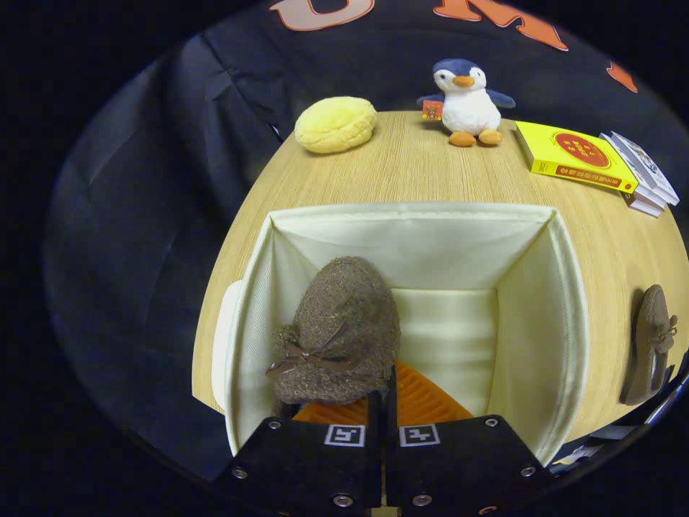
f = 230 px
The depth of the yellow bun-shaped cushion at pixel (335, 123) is 36 cm.
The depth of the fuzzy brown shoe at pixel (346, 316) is 12 cm.
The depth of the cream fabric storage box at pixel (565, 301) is 8 cm.
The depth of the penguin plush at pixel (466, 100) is 29 cm.
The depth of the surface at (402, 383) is 10 cm.
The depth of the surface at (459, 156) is 36 cm.
